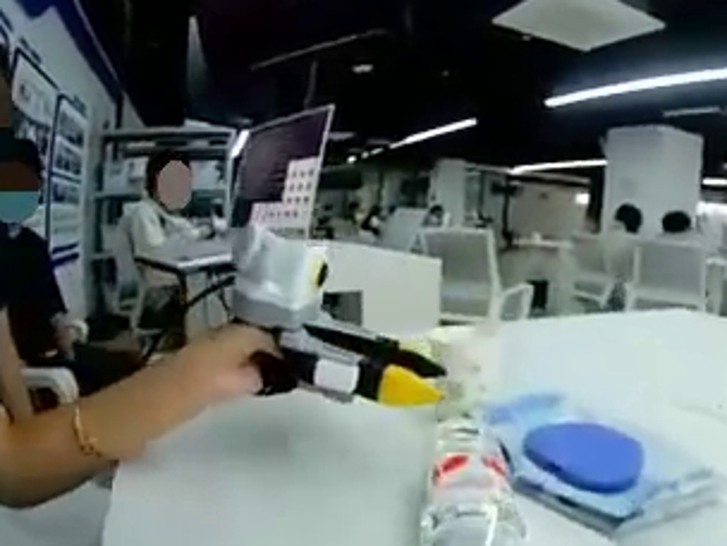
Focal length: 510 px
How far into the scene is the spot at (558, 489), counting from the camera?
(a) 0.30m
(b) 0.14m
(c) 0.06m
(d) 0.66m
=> a
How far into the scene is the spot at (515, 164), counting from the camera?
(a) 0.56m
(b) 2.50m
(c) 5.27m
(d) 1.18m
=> c
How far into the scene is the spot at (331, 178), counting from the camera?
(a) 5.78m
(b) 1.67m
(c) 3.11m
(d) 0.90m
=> a
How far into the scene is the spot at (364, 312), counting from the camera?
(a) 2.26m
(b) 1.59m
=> a
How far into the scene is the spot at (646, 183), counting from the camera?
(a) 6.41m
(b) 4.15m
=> b
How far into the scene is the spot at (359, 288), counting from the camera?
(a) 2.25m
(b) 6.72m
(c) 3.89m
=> a
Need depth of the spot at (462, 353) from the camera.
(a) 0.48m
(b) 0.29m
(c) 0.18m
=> a
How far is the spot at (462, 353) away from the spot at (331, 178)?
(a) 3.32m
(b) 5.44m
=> b
